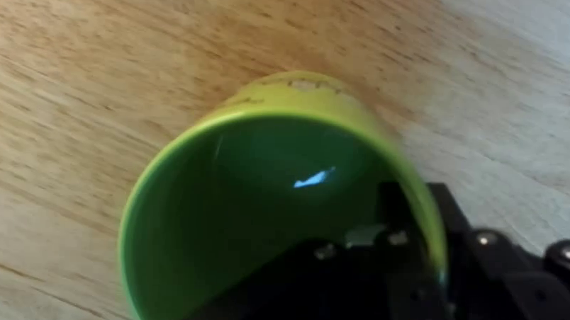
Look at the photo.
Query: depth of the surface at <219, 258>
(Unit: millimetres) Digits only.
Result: 193
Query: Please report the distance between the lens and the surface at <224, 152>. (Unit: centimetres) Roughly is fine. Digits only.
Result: 22
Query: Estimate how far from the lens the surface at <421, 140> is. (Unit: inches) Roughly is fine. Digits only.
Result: 9
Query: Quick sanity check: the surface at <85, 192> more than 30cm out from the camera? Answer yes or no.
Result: no
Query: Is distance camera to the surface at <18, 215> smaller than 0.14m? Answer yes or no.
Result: no
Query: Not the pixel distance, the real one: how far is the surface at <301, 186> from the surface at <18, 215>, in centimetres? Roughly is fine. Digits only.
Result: 14
